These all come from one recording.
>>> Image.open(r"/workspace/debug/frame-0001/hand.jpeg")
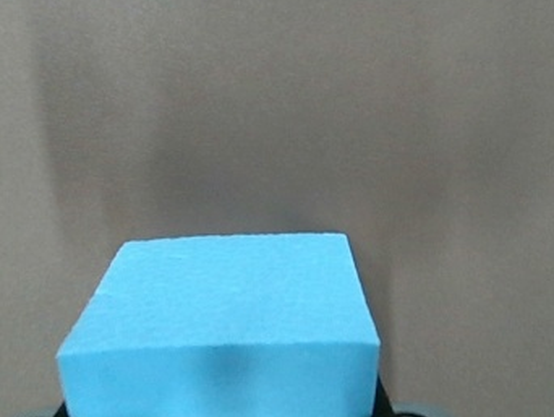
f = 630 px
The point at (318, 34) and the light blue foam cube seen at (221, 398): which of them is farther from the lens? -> Probably the point at (318, 34).
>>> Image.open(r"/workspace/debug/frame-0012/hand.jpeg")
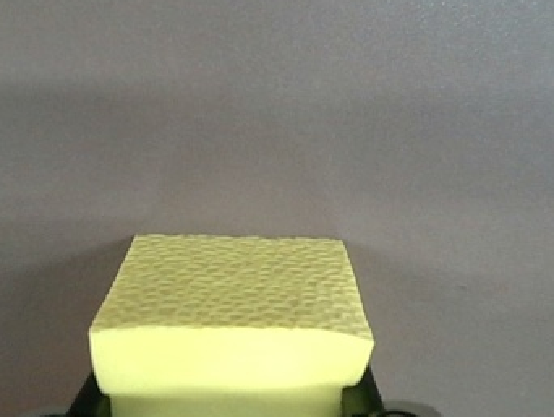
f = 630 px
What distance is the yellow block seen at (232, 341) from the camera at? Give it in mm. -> The camera is 126 millimetres from the yellow block seen at (232, 341).
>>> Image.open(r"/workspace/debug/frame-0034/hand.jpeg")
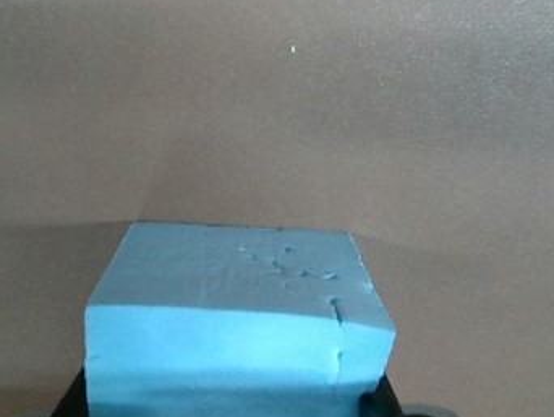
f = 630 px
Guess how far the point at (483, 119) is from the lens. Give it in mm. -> 174 millimetres, roughly.
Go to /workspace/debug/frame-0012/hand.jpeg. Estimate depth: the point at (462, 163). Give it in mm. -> 187 millimetres.
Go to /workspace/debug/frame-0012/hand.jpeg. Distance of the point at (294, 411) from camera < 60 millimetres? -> no
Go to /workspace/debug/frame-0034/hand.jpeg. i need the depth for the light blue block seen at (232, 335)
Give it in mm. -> About 123 millimetres from the camera.
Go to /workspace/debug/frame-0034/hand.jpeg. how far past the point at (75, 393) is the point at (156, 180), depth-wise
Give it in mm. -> The gap is 42 millimetres.
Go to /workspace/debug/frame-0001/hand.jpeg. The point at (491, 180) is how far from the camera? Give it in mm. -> I'd say 172 millimetres.
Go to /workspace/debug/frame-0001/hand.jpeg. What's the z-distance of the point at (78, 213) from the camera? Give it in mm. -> 171 millimetres, roughly.
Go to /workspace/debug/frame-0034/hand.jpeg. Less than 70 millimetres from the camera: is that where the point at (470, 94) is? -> no
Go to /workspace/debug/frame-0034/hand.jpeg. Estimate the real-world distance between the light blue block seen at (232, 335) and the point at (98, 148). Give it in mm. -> Close to 76 millimetres.
